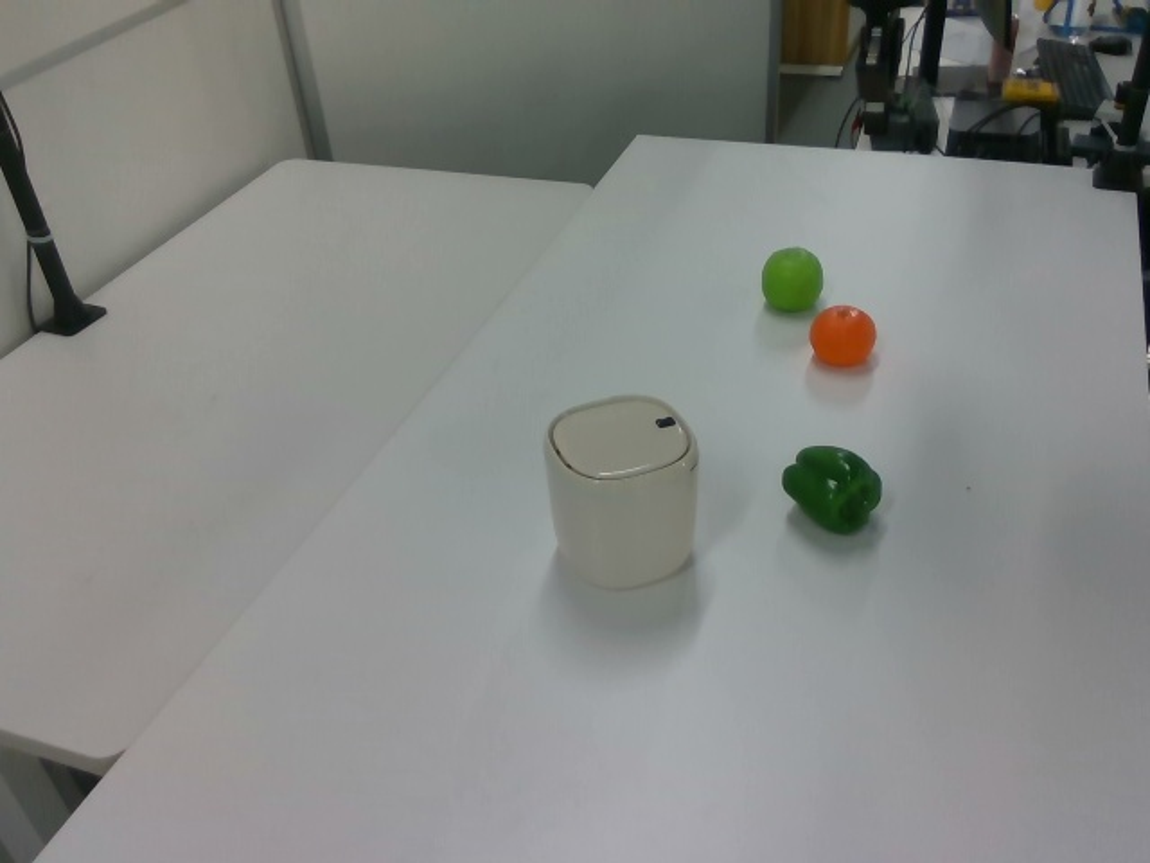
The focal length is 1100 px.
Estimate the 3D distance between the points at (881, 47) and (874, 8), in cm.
3.6
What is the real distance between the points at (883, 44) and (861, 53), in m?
0.036
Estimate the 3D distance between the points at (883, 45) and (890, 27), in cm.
1.8
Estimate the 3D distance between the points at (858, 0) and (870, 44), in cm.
3.9
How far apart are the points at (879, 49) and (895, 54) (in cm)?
2.9
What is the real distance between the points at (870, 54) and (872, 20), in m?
0.030
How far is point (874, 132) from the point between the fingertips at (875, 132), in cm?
0.8
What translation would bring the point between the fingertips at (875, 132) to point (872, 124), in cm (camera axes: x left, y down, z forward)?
0.8, -0.3, -1.5
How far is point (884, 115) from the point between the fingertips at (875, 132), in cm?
2.3
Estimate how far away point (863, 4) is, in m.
0.989
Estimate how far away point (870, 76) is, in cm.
100.5
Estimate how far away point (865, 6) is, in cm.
98.8
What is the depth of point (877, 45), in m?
0.995
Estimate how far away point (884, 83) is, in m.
1.012
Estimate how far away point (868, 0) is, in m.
0.984
